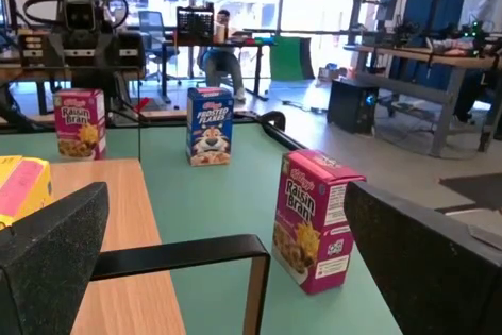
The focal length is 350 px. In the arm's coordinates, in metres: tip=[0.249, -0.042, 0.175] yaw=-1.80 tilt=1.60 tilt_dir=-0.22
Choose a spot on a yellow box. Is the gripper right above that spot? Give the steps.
Yellow box: at (2, 190)
Going straight down, the gripper lands at: (231, 244)
Error right in the image: about -0.099 m
Error up in the image: about 0.041 m
Image right, in the arm's axes = (cos(yaw), sin(yaw)) = (cos(-1.80), sin(-1.80)) = (-0.227, -0.974)
Image up, in the arm's axes = (-sin(yaw), cos(yaw)) = (0.974, -0.227)
Move = error right * image right + error up * image up = -0.099 * (-0.227, -0.974) + 0.041 * (0.974, -0.227) = (0.062, 0.087) m
New position = tip + move = (0.249, -0.042) + (0.062, 0.087) = (0.311, 0.045) m
Distance to move = sqrt(0.062^2 + 0.087^2) = 0.107 m
Lined up (within 0.02 m)? 0.107 >= 0.02, so no
